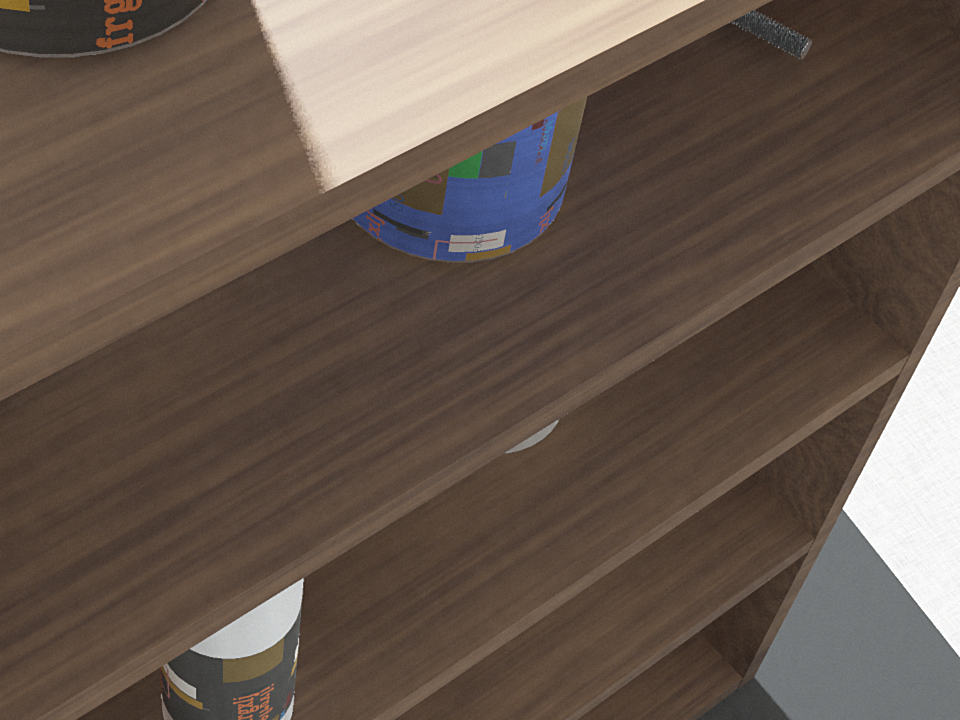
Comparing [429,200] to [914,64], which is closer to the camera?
[429,200]

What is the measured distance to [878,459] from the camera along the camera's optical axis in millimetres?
1950

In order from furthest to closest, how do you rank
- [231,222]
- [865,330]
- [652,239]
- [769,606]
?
[769,606]
[865,330]
[652,239]
[231,222]

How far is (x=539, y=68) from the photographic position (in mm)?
390

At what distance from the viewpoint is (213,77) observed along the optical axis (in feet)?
1.238

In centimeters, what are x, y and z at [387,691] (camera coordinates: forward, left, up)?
(61.7, 3.2, -11.4)

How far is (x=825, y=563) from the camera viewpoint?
1031mm

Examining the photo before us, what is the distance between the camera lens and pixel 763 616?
91.9cm

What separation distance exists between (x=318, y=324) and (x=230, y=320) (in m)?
0.025

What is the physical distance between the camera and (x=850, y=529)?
1.047 meters

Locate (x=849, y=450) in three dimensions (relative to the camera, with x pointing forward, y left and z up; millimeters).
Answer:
(797, -164, -40)

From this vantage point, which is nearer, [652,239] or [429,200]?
[429,200]

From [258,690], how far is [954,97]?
1.004 feet

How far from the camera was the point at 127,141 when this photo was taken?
364 mm

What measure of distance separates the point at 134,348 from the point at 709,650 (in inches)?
21.13

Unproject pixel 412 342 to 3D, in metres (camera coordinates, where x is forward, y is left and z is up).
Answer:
(0.525, 0.020, 0.005)

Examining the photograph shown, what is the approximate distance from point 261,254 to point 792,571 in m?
0.566

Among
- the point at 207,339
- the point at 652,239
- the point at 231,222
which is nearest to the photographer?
the point at 231,222

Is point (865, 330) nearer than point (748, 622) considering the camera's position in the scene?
Yes

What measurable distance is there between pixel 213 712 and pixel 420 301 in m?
0.147

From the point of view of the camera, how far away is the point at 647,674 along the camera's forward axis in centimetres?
96.0

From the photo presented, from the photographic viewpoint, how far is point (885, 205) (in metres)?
0.589

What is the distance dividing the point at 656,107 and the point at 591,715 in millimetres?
439
